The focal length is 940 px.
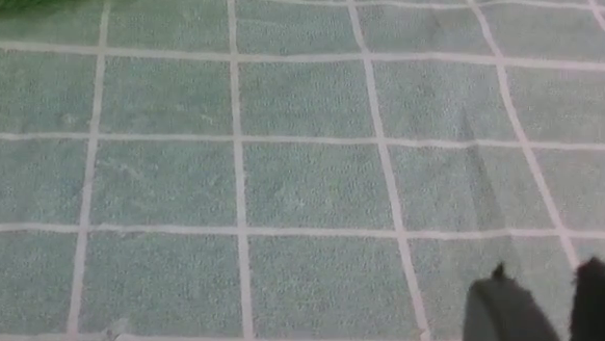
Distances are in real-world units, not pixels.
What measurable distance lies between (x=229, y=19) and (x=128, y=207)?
0.102m

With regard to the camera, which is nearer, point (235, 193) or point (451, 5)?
point (235, 193)

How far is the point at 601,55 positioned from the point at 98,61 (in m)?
0.185

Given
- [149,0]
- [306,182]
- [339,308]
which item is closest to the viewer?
[339,308]

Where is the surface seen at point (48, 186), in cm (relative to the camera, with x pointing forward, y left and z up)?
(28.8, 7.9, -0.5)

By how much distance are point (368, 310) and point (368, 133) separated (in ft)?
0.237

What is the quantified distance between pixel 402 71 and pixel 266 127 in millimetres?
60

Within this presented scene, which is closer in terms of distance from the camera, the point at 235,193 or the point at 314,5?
the point at 235,193

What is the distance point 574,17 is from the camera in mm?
381

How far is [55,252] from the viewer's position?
27.0 cm

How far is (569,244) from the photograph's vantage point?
29.7cm

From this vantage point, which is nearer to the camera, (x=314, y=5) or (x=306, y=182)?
(x=306, y=182)

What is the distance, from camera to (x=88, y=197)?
0.286 m

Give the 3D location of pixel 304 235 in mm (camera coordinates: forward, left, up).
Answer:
(287, 0, -19)

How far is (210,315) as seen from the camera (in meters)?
0.262

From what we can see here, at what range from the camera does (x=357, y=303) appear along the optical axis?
10.70 inches

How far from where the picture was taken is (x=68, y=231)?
276 millimetres

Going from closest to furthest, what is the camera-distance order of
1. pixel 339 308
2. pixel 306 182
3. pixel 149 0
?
pixel 339 308, pixel 306 182, pixel 149 0

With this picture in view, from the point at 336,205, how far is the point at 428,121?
0.174 feet

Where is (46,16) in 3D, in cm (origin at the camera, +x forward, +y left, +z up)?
(34.4, 9.6, 5.8)

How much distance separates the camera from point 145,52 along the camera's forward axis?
33.7 cm

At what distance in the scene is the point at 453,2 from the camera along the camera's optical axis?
380mm

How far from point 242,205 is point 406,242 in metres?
0.050
